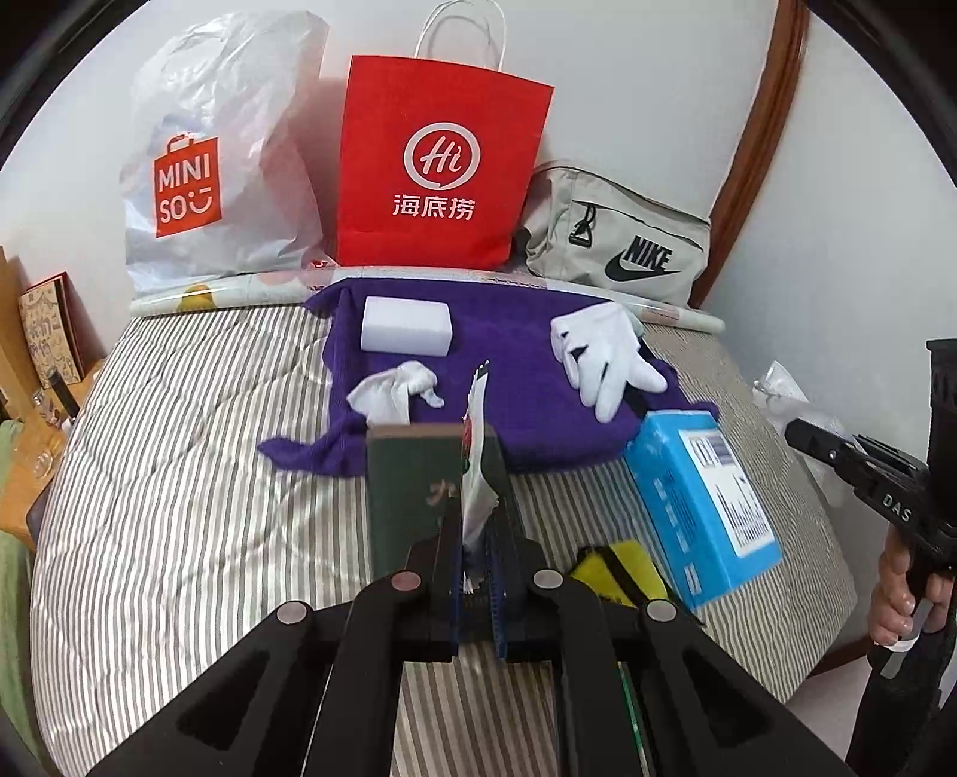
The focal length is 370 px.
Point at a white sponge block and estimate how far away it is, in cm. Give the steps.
Location: (417, 327)
Edges: (362, 323), (452, 330)
Size in the image = sqrt((452 - 362)^2 + (330 - 323)^2) = 90 px
Actual size: about 8.0 cm
Distance from the camera = focal length * actual size / size in the image = 370 * 8.0 / 90 = 32.9 cm
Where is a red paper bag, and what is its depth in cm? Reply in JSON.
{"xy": [440, 141], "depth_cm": 31.9}
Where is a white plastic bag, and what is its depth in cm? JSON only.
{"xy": [217, 190], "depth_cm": 23.7}
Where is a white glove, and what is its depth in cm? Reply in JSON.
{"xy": [609, 363], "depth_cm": 31.5}
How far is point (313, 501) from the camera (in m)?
0.228
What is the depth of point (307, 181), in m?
0.326
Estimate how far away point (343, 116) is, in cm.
29.5
